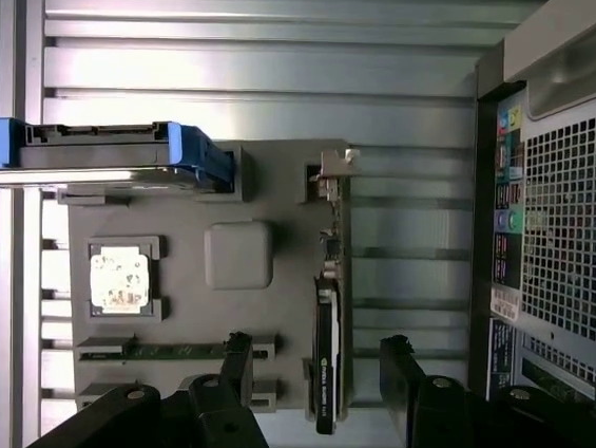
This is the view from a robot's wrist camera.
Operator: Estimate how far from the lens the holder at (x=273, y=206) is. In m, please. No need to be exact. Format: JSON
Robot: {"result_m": 0.32}
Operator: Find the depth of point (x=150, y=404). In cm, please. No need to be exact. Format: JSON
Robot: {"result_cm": 9}
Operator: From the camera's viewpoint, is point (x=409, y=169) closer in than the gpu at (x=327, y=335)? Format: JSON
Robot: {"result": false}
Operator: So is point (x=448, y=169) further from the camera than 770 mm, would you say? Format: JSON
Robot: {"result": false}
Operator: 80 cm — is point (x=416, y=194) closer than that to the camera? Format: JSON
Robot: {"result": true}
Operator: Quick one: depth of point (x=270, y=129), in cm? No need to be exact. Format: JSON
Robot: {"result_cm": 32}
